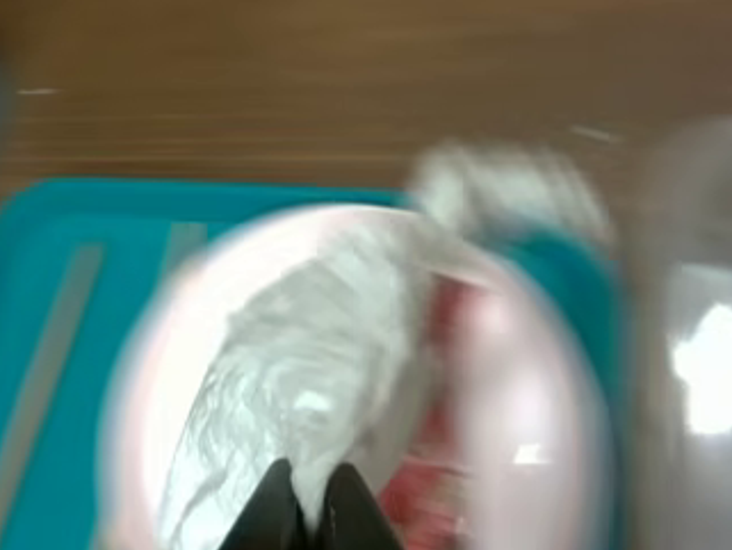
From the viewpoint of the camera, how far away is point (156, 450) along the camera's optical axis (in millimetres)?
298

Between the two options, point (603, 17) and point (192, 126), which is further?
point (192, 126)

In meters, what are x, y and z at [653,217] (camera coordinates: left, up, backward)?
(-0.108, 0.022, -0.287)

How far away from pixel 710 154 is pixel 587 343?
90 mm

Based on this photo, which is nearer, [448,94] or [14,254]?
[448,94]

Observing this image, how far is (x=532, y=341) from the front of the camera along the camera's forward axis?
268mm

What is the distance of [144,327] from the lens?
330 millimetres

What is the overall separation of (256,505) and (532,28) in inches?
11.34

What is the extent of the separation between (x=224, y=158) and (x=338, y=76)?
6.7 centimetres

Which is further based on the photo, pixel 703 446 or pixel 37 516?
pixel 37 516

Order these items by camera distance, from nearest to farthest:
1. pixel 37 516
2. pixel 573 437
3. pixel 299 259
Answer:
pixel 573 437 < pixel 299 259 < pixel 37 516

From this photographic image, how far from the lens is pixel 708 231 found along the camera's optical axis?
27.7cm

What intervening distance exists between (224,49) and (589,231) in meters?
0.200

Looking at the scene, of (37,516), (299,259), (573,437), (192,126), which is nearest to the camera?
(573,437)

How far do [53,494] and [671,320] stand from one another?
26.3cm

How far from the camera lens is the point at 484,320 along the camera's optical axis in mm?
278

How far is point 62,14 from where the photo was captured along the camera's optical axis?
0.403 metres

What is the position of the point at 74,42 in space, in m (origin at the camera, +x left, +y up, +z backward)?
(0.164, 0.130, -0.395)

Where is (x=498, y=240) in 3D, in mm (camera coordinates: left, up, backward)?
(-50, 14, -288)

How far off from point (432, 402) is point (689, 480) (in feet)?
0.290

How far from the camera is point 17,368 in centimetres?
34.4

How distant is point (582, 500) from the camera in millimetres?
250

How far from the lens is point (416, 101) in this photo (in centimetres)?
32.9
